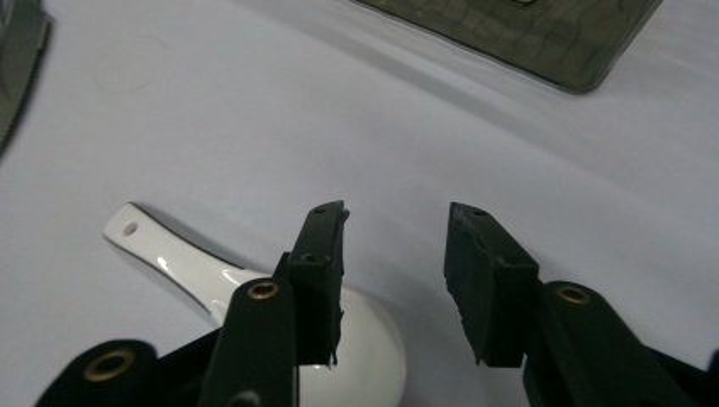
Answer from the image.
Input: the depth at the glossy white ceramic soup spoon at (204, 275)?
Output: I'd estimate 140 millimeters.
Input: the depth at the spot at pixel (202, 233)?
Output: I'd estimate 150 millimeters.
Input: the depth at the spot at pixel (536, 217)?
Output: I'd estimate 138 millimeters.
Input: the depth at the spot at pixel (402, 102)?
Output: I'd estimate 164 millimeters.
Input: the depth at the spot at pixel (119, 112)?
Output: I'd estimate 178 millimeters.
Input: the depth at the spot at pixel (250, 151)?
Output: I'd estimate 163 millimeters.
